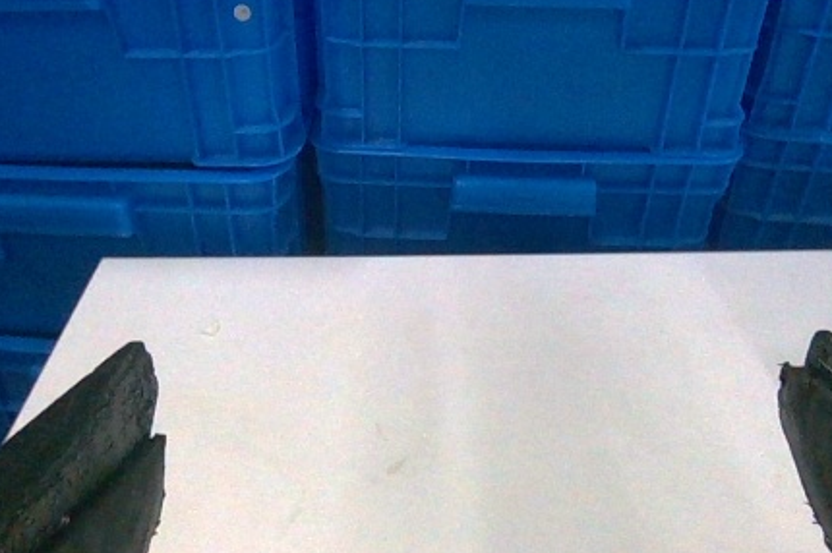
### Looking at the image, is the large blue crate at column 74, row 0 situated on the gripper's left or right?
left

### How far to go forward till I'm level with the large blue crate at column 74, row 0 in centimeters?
37.7 centimetres

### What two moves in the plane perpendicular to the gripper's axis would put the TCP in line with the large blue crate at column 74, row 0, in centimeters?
left 20.6 centimetres and down 7.6 centimetres

